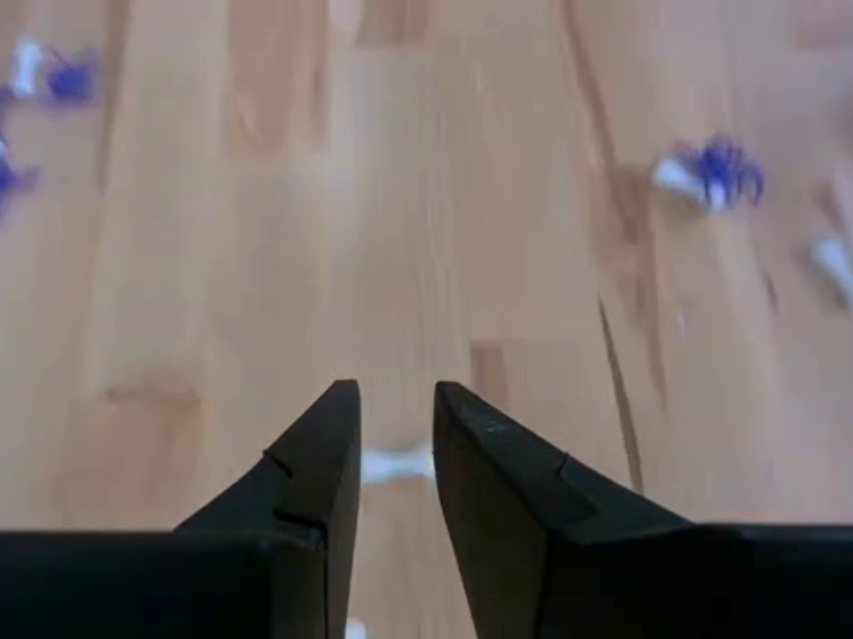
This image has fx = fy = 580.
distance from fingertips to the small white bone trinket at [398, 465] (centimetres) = 7.3
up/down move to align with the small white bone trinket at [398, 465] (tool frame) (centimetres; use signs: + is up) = -4.9
